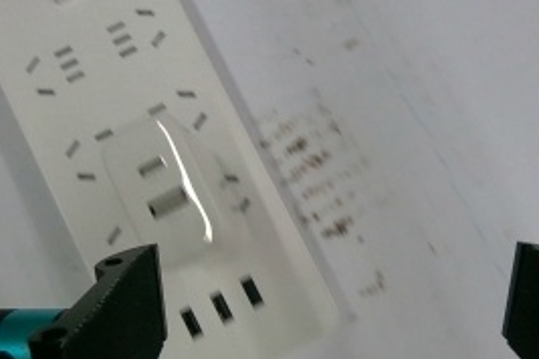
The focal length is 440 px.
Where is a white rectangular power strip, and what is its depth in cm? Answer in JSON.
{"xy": [144, 148], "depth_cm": 18.4}
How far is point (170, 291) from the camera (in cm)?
18.0
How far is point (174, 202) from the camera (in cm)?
18.4
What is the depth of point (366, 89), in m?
0.220
